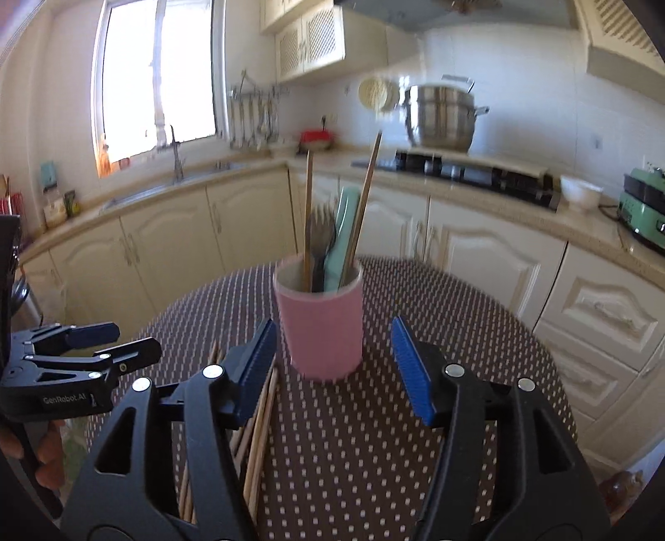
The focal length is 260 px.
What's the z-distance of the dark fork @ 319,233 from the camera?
0.241 meters
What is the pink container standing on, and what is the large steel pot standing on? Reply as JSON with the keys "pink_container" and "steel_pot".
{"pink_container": "on the dotted table", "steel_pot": "on the stove"}
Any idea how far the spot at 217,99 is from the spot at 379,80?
1.051 meters
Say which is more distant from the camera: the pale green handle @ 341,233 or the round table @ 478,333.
the round table
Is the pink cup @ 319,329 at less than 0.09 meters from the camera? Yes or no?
no
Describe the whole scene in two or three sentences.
This is a bright kitchen with cream cabinets along the walls and a window over the sink. In the middle is a table with a dark, white-dotted cover, holding a pink container of utensils and some loose sticks. Black gripper jaws with blue pads reach in from the bottom of the view.
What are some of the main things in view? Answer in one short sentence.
A cup of utensils, chopsticks, a covered table, cabinets, a stove, a pot, a sink and a window are in view.
